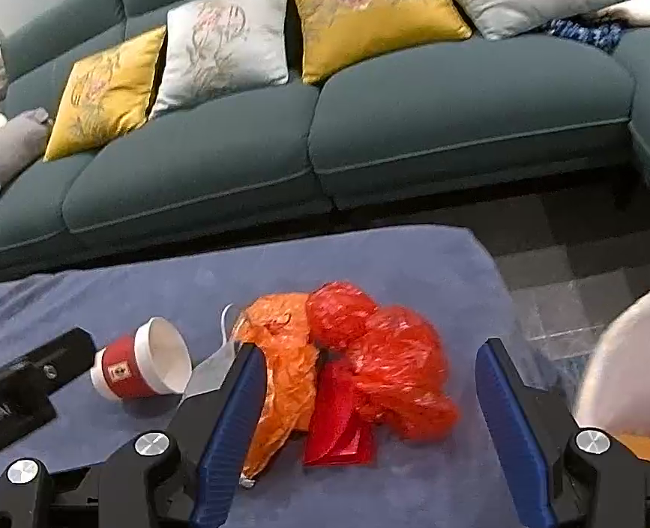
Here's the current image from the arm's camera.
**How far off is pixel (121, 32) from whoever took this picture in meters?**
1.413 m

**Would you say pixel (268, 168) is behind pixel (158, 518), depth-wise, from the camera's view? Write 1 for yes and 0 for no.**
1

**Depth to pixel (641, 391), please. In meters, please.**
0.287 m

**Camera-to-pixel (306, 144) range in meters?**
0.950 m

